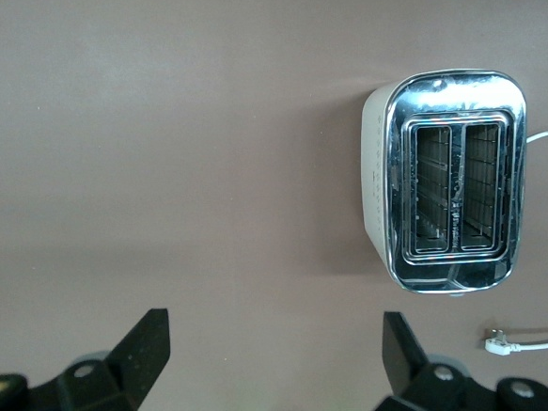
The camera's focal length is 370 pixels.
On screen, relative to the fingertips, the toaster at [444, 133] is higher.
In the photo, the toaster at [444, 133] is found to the right of the gripper.
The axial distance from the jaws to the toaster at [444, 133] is 247 mm.
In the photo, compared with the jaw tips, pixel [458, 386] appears lower.
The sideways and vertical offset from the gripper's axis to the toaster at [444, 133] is 169 mm right and 91 mm up.
